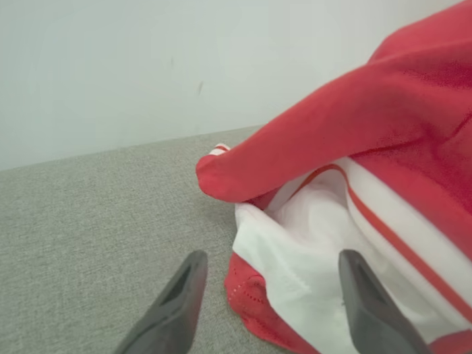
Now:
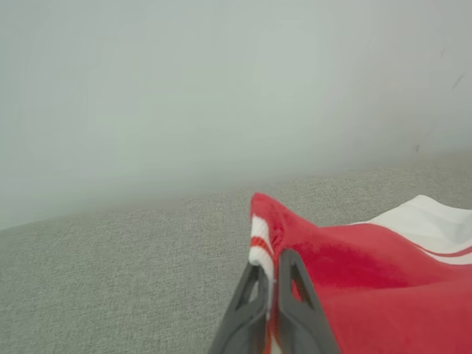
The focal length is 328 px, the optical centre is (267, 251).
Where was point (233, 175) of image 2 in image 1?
out of view
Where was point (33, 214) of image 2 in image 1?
out of view
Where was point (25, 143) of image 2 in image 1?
out of view
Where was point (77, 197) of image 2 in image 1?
out of view
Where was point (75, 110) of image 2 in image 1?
out of view
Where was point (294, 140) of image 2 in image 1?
[30, 131]
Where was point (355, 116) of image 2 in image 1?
[91, 104]
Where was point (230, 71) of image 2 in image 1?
out of view
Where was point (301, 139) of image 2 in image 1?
[37, 130]
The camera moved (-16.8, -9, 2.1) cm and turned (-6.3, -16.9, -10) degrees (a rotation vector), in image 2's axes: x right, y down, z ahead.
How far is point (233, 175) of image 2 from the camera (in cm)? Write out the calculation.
Same point in image 1: out of view, so can't triangulate
Depth by eye ~ 43.4 cm
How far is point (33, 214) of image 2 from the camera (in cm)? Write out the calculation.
Same point in image 1: out of view, so can't triangulate
Depth by eye ~ 42.7 cm
